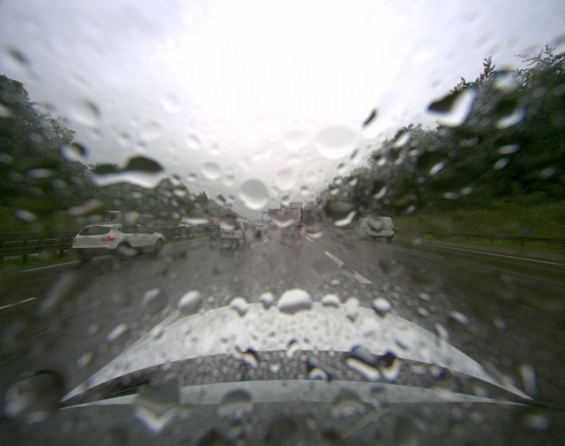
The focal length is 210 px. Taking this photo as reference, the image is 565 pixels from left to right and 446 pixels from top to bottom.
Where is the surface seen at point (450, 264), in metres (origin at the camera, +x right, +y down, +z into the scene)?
(5.78, 1.48, 7.43)

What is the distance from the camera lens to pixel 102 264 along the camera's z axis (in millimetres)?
8257

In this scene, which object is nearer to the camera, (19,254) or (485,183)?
(19,254)

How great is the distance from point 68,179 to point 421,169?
70440 mm

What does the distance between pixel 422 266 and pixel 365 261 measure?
184 centimetres

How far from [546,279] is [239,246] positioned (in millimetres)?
13047

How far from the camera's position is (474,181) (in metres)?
25.3

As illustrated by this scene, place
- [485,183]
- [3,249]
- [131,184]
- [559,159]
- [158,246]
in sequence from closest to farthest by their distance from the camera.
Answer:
[3,249] < [158,246] < [559,159] < [485,183] < [131,184]

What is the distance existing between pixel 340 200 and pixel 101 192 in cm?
6786

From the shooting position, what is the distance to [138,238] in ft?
33.1

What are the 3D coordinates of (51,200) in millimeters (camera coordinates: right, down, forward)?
(-49526, -4515, 44485)

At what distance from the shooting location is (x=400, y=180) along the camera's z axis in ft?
121

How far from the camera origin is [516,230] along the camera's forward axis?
48.8ft

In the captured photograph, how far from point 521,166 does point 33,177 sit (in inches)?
2551

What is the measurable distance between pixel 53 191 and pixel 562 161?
71.4 metres

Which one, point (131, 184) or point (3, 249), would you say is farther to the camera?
point (131, 184)

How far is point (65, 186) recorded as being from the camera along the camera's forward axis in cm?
4737

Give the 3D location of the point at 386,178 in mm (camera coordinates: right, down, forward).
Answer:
(23523, -10134, 49872)

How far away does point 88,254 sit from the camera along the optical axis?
26.6 ft

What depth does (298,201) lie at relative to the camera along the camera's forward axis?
2509 cm

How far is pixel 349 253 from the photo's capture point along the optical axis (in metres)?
10.1

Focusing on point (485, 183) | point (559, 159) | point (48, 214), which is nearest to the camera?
point (559, 159)

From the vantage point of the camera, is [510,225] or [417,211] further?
[417,211]
